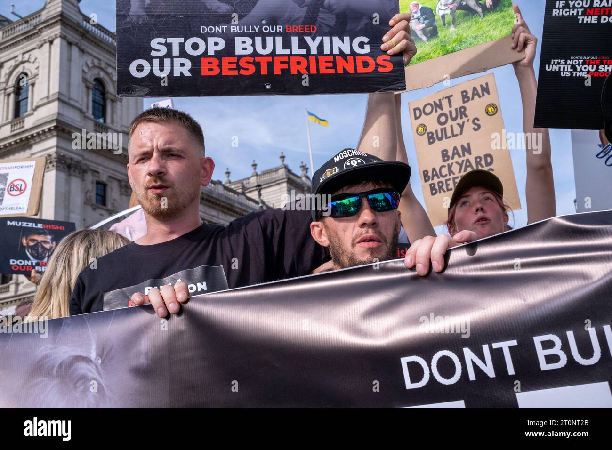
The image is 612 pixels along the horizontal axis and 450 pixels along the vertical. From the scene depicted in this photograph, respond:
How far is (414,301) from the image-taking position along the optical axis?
218 centimetres

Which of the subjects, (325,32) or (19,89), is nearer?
(325,32)

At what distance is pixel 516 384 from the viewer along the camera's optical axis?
6.52 ft

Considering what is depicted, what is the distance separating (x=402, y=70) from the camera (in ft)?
10.9

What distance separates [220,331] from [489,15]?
295cm

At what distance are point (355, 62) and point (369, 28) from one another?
227 mm

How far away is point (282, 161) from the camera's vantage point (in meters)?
50.4

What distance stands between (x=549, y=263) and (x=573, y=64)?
212 centimetres

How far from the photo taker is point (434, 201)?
5.39 metres

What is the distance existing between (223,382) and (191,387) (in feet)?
0.42

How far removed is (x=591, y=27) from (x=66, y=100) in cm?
3037

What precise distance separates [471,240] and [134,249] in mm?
1743

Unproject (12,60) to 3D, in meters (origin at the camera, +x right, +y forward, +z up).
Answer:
(-16.26, 32.12, 9.07)

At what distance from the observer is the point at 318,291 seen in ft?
7.44

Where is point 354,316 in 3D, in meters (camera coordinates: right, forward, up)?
(0.19, 2.22, -0.35)

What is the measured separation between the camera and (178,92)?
323cm

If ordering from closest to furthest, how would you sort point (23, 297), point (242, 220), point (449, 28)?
1. point (242, 220)
2. point (449, 28)
3. point (23, 297)

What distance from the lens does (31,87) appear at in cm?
3128

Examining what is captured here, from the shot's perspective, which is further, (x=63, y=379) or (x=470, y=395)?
(x=63, y=379)

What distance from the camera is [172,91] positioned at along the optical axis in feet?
10.6

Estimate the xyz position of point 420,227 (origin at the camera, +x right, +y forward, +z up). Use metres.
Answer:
(0.87, 4.45, -0.02)

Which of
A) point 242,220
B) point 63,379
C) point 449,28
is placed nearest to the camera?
point 63,379

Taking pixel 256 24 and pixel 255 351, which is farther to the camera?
pixel 256 24
